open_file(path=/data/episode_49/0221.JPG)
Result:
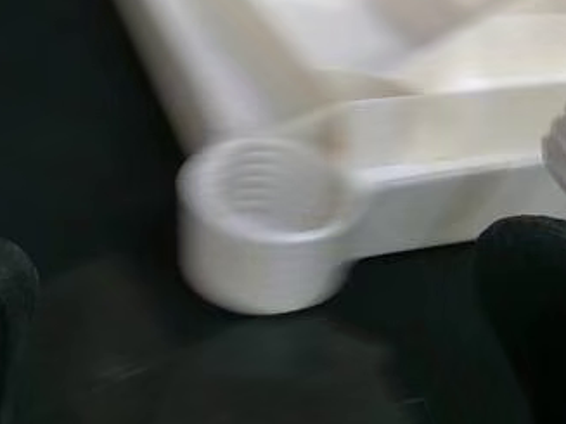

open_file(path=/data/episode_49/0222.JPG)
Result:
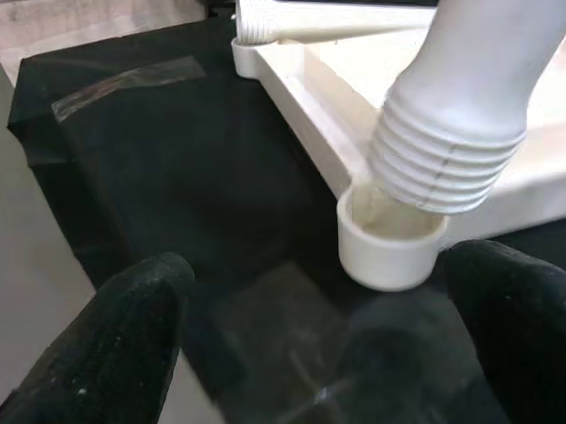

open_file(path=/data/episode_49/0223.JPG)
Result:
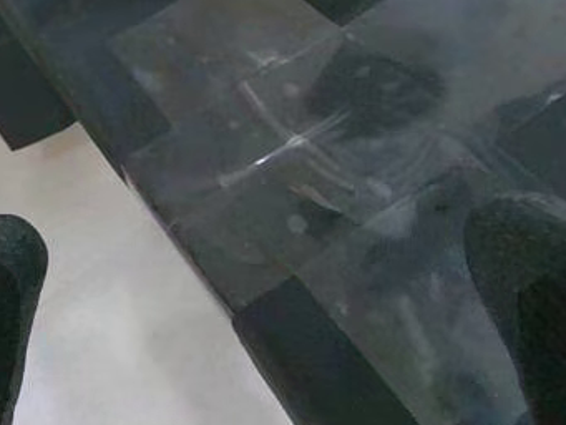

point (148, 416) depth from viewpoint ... 86.8 cm.
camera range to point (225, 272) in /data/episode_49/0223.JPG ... 18.3 cm.
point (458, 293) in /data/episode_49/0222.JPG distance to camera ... 9.6 cm.
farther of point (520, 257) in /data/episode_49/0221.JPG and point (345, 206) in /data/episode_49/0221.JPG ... Point (345, 206) in /data/episode_49/0221.JPG.
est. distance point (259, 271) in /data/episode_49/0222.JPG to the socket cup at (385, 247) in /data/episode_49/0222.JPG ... 8.8 cm.
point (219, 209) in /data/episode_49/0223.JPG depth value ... 19.5 cm.
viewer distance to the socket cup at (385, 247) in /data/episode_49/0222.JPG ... 18.3 cm.
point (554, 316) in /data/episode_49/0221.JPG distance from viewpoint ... 8.6 cm.
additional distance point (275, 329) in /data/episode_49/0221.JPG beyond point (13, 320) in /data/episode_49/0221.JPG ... 18.0 cm.
